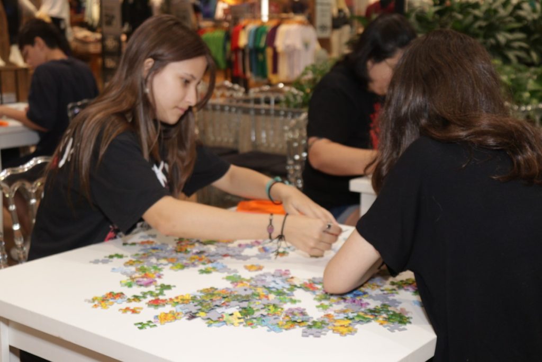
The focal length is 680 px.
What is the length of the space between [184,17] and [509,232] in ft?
30.5

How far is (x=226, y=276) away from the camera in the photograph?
1.99m

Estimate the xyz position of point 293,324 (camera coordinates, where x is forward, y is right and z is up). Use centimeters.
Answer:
(165, 5, -35)

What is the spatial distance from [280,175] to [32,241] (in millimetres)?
2885

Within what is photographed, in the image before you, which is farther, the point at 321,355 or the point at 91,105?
the point at 91,105

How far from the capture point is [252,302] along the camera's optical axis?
5.83 ft

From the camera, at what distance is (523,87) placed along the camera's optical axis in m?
4.57

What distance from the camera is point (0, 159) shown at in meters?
5.04

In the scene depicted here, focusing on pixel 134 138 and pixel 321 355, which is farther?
pixel 134 138

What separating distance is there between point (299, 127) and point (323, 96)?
3.26ft

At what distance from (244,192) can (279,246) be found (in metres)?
0.55

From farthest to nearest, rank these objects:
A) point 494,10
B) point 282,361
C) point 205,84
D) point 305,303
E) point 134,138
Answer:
point 205,84 > point 494,10 > point 134,138 > point 305,303 > point 282,361

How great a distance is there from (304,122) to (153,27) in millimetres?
2175

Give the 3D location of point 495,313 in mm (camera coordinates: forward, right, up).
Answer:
(1551, 513, -302)

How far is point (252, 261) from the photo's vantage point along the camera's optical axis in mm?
2178

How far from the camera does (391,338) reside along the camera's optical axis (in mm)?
1587

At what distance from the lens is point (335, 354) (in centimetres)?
149

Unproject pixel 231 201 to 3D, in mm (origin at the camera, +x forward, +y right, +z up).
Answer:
(5785, -336, -176)

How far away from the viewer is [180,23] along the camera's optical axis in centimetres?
246

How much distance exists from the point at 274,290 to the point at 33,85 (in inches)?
158

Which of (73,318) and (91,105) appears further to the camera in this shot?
(91,105)

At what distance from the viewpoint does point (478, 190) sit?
159cm

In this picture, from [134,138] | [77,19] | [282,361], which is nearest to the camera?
[282,361]
